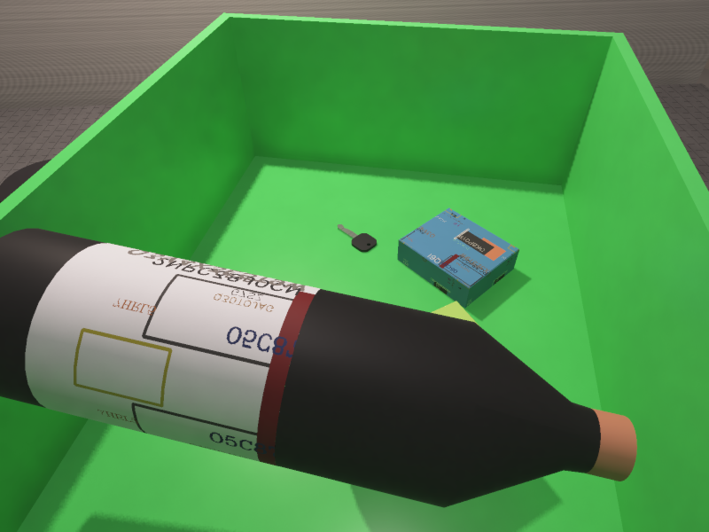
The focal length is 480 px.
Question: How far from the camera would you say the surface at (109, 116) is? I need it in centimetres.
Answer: Somewhere near 35.2 cm.

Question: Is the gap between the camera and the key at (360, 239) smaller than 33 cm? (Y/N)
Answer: N.

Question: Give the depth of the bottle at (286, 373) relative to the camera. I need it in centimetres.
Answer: Estimated at 20.0 cm.

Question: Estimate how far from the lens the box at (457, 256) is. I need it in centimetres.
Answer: Roughly 44.2 cm.

